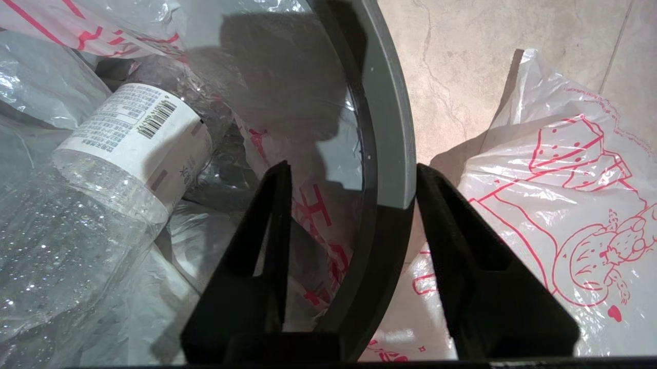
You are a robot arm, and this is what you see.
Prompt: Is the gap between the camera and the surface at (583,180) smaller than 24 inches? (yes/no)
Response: yes

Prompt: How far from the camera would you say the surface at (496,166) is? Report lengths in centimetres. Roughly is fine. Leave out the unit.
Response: 33

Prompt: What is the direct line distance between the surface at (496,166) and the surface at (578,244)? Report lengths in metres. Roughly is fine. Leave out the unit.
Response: 0.11

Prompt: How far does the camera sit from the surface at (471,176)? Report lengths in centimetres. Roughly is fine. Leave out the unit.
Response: 33

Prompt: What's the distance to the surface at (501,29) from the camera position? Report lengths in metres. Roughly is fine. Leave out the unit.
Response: 0.37

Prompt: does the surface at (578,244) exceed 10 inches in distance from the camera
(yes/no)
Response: yes

